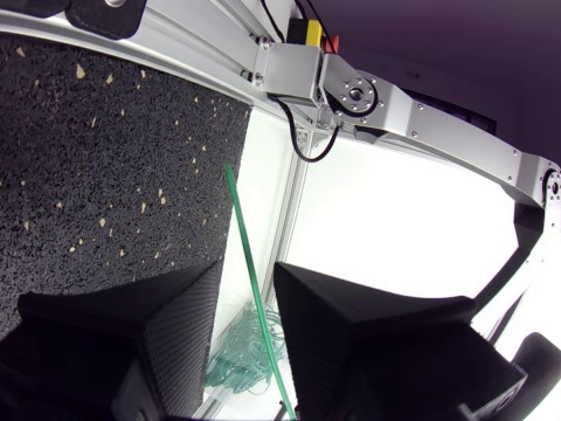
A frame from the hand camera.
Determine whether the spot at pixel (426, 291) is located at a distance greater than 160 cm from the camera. Nope
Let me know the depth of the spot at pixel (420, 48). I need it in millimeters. ~1825 mm
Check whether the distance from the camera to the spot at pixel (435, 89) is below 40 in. Nope
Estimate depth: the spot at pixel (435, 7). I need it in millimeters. ~1145 mm
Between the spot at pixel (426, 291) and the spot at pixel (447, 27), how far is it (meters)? ~1.878 m
